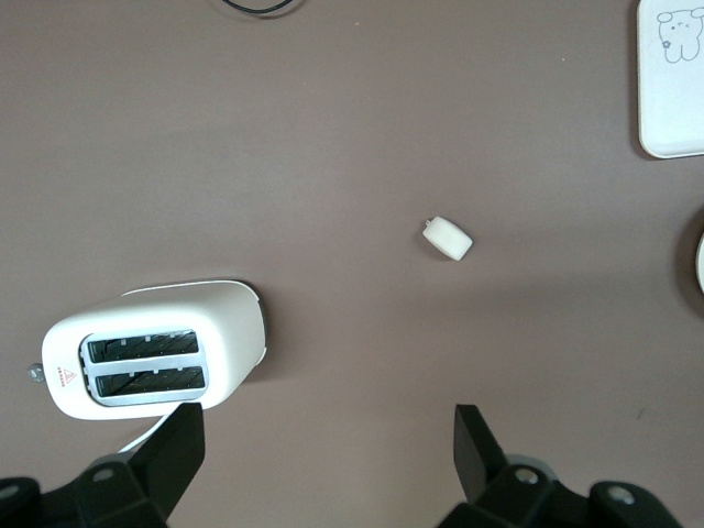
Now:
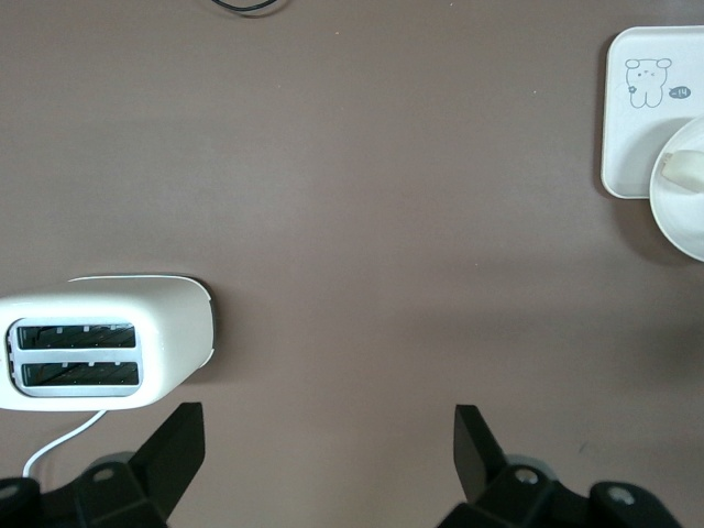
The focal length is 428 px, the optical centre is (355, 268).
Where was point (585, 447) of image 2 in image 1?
[644, 413]
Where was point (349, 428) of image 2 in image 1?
[404, 413]
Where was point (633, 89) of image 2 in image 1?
[667, 44]
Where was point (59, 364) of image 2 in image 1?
[127, 374]
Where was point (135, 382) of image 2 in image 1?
[201, 385]
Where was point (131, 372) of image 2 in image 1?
[193, 376]
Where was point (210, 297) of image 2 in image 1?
[258, 298]
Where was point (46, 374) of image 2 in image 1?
[117, 384]
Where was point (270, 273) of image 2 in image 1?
[313, 269]
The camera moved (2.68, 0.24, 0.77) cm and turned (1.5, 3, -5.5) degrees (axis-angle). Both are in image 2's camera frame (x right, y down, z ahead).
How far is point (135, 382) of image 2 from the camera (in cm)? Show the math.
In image 1: (201, 385)
Lens distortion: small
Without the rotation = (201, 385) rotated by (-1.5, -3, 5.5) degrees = (163, 383)
Parallax in x = 163 - 135 = 28 px
Pixels from centre = 163 - 355 = -192 px
Depth = (focal length * move right - pixels from centre * move ahead) / parallax = (428 * 2.68 - (-192) * 0.77) / 28 = (1147.04 - (-147.84)) / 28 = 1294.88 / 28 = 46.2 cm
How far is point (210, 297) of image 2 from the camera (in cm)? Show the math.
In image 1: (258, 298)
Lens distortion: small
Without the rotation = (258, 298) rotated by (-1.5, -3, 5.5) degrees = (231, 299)
Parallax in x = 231 - 210 = 21 px
Pixels from centre = 231 - 355 = -124 px
Depth = (focal length * move right - pixels from centre * move ahead) / parallax = (428 * 2.68 - (-124) * 0.77) / 21 = (1147.04 - (-95.48)) / 21 = 1242.52 / 21 = 59.2 cm
